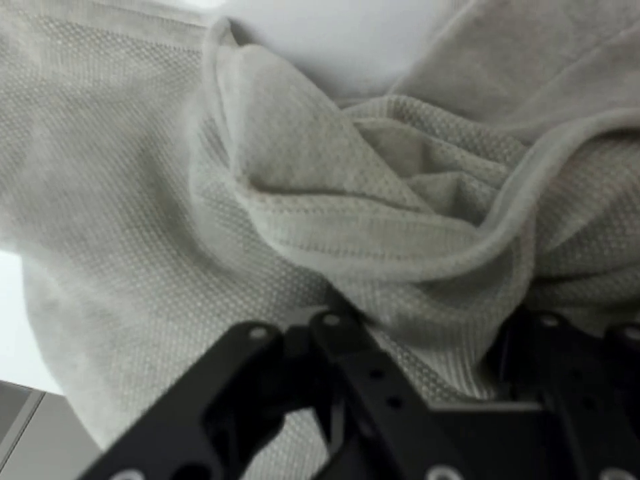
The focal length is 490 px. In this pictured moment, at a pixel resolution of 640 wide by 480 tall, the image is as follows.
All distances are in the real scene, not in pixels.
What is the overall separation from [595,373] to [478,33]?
0.098m

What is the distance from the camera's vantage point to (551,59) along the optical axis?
144mm

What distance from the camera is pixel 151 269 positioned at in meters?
0.159

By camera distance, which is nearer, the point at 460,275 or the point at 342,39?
the point at 460,275

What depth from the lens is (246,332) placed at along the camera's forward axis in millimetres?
118

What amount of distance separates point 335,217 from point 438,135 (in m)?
0.043

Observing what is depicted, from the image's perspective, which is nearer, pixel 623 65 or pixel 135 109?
pixel 623 65

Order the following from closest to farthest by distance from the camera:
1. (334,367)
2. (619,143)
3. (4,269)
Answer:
(334,367), (619,143), (4,269)

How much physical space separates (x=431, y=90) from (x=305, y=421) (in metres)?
0.107

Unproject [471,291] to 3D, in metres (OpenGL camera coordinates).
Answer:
(0.040, -0.014, -0.129)

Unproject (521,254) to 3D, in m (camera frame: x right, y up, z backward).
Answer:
(0.052, -0.004, -0.125)

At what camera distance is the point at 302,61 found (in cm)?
16.8

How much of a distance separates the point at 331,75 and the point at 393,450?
13.2 centimetres

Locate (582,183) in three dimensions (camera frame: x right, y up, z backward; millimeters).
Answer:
(67, 15, -126)

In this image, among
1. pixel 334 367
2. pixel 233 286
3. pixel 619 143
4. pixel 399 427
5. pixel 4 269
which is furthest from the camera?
pixel 4 269

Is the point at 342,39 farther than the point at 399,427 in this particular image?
Yes

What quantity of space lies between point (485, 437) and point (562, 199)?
0.069m

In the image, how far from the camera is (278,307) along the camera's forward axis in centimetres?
14.9

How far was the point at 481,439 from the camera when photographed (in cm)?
8.8

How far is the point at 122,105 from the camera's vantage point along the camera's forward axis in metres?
0.178

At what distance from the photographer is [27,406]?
201.1cm

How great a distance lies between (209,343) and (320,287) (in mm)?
40

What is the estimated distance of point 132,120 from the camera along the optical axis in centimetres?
17.6
